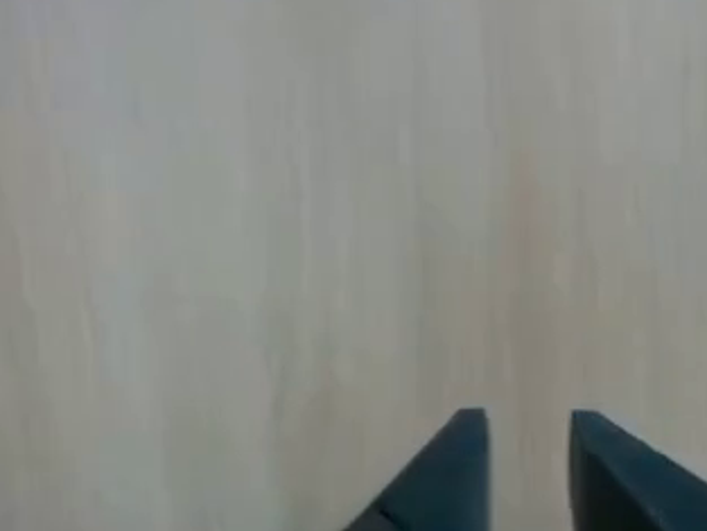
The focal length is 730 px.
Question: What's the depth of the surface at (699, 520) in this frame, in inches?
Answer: 2.6 in

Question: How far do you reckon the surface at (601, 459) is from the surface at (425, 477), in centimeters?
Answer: 2.3 cm

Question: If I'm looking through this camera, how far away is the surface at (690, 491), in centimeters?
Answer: 7.2 cm

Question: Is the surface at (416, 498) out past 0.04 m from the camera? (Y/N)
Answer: Y

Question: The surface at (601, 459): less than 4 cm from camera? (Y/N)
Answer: N

